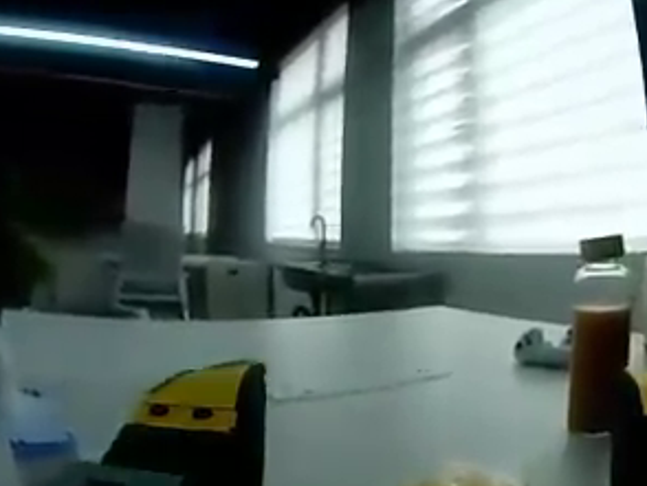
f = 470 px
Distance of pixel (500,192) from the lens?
183 centimeters.
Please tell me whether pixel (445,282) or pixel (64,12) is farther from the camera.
Pixel (64,12).
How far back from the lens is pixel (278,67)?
440 centimeters.
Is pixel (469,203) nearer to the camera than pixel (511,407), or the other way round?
Pixel (511,407).
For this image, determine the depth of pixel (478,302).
195 centimeters.
